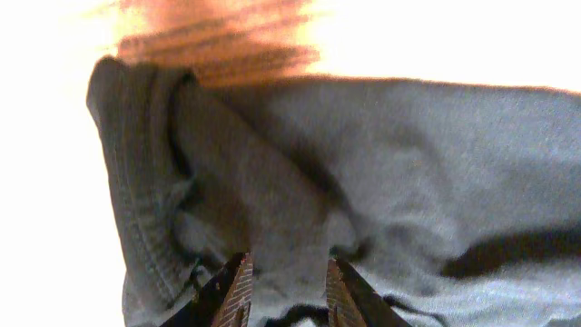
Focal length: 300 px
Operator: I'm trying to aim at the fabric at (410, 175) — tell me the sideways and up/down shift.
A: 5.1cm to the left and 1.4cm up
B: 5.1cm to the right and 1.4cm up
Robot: B
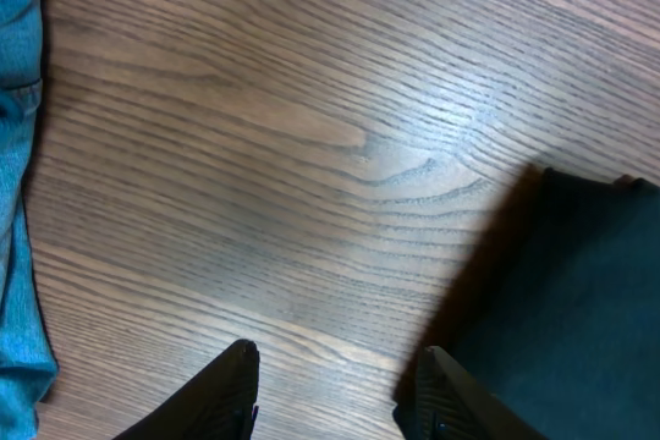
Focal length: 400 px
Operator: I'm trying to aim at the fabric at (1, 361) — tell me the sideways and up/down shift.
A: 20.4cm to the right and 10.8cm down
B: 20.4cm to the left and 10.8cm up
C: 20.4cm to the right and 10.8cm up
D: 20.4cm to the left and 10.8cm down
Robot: D
